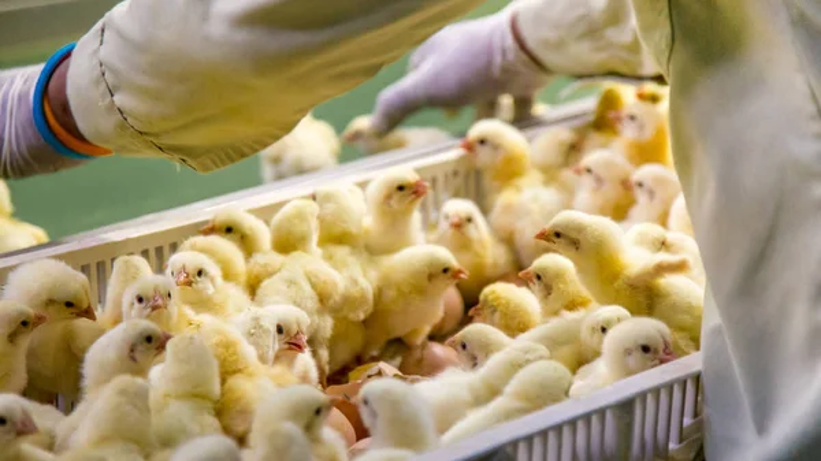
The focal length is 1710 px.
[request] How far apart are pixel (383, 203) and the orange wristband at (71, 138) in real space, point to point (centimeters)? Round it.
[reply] 30 centimeters
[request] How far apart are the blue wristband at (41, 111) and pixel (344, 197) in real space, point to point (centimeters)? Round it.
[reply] 29 centimeters
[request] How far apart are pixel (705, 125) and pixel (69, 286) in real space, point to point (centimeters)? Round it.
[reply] 42 centimeters
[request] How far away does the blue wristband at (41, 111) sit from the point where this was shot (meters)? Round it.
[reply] 1.04 meters
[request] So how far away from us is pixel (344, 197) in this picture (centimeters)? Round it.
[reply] 127 centimeters
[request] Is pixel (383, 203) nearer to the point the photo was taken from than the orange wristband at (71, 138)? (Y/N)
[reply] N
